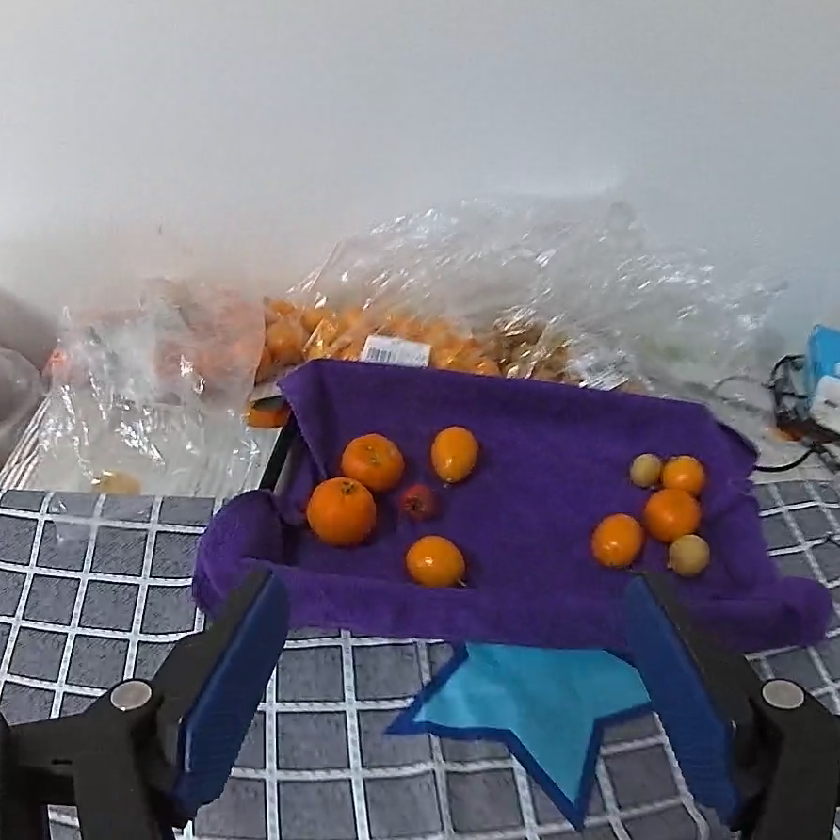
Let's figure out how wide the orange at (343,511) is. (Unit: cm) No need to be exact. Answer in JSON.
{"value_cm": 4}
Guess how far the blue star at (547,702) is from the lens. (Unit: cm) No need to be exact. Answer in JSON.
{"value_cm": 29}
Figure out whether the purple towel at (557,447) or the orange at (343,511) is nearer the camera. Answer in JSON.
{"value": "orange"}
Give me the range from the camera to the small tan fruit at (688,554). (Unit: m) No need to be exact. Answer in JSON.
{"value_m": 0.35}
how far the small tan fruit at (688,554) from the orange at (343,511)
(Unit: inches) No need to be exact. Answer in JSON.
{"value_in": 9}
